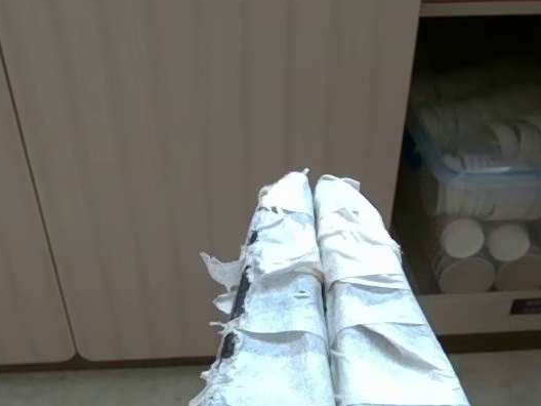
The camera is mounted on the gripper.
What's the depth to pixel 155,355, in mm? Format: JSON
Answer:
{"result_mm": 947}
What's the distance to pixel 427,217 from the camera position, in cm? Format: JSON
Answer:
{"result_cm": 98.4}
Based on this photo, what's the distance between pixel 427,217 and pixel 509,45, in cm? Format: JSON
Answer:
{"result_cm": 44.3}
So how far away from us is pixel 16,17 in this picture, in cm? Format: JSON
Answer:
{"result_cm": 65.1}
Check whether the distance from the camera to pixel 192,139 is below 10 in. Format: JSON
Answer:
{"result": false}
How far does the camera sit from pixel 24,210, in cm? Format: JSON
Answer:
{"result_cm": 78.0}
